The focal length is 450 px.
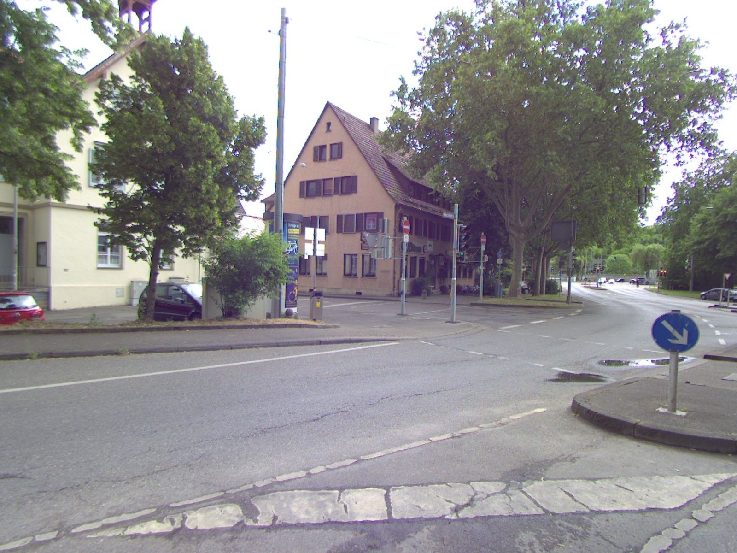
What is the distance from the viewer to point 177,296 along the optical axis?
1529 centimetres

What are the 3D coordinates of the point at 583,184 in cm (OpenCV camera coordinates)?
(1867, -771, 4060)

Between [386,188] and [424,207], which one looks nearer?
[386,188]

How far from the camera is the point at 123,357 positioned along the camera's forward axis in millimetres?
7351

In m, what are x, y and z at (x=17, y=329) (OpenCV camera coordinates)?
(-7.04, 1.02, 8.72)

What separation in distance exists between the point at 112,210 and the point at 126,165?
1562 mm

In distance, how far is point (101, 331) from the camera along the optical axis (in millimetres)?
9114

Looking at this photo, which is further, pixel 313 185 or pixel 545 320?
pixel 313 185

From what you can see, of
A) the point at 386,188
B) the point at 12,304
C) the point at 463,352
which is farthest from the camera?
the point at 386,188

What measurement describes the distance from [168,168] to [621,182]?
1115 inches

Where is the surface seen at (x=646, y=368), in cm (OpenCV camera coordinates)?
(485, 155, 817)

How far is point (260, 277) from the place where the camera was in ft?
38.3

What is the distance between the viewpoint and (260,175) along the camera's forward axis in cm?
1163

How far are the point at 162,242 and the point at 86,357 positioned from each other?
5.15 m

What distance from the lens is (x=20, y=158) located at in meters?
12.1

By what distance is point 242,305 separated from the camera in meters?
13.9

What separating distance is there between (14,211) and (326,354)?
66.1 feet

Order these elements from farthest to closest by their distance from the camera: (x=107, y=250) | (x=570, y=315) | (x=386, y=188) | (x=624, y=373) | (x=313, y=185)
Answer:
(x=313, y=185) > (x=386, y=188) > (x=107, y=250) > (x=570, y=315) > (x=624, y=373)

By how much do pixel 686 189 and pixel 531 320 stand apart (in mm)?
74556

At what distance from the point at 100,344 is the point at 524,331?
10.9 m

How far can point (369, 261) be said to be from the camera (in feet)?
130

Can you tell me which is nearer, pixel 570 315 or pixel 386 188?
pixel 570 315

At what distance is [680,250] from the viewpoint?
74619 mm
